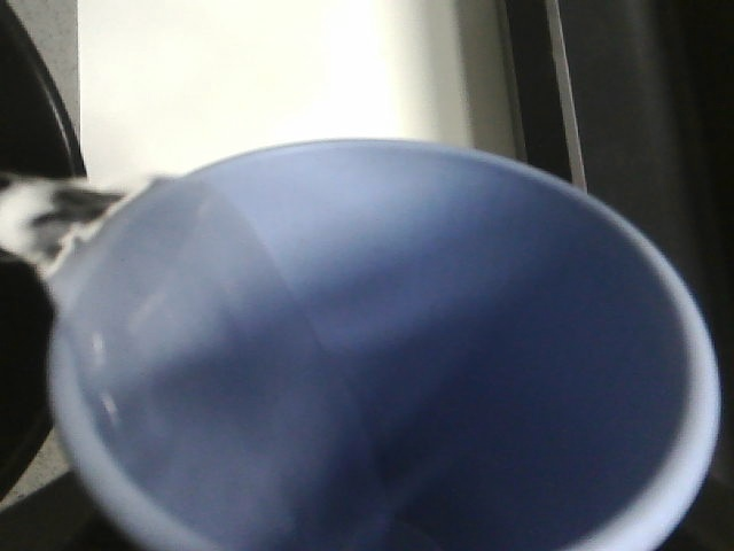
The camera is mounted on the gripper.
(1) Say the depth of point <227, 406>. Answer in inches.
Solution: About 4.4 in from the camera.
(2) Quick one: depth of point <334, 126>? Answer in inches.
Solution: I'd say 14.6 in.
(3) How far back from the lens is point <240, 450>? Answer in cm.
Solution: 11.5 cm, roughly.
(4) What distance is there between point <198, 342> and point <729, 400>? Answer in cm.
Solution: Best guess: 30.0 cm.
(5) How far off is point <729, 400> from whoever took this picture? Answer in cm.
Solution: Its depth is about 29.8 cm.
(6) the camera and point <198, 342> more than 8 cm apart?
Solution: Yes.
